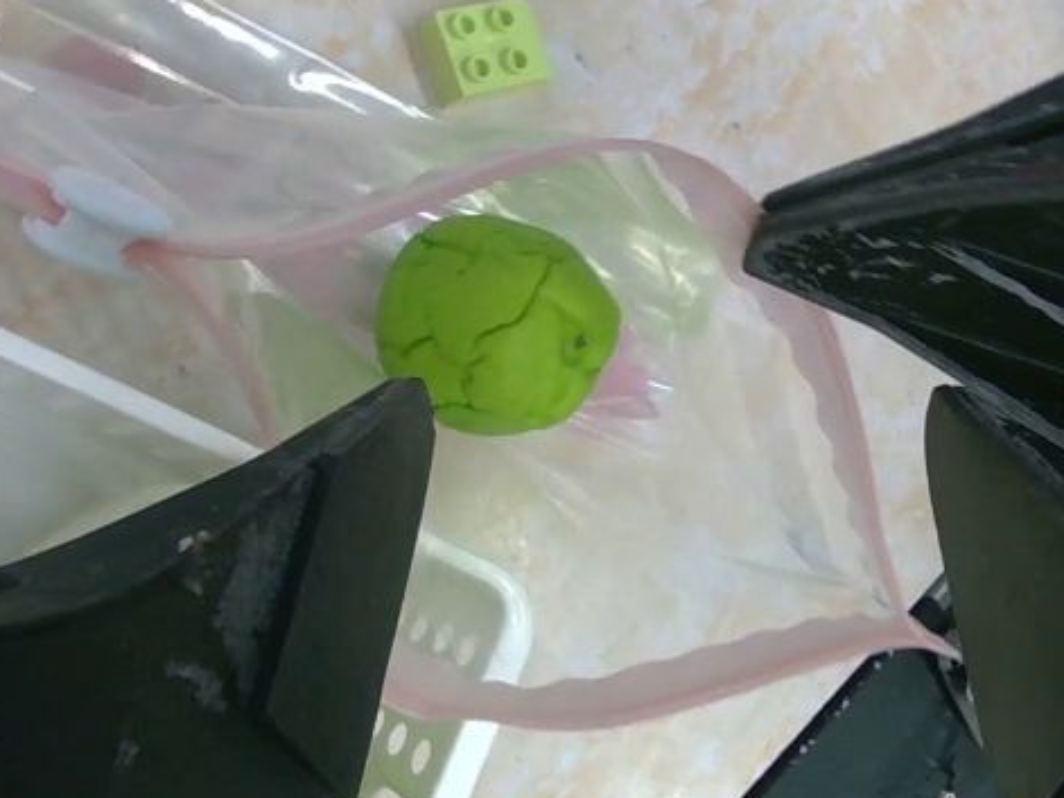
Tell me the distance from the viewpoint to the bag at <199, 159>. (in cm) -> 31.3 centimeters
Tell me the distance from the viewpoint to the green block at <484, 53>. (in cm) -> 35.7 centimeters
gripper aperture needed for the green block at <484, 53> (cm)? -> 4.2 centimeters
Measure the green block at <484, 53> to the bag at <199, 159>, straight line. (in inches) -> 4.1 inches
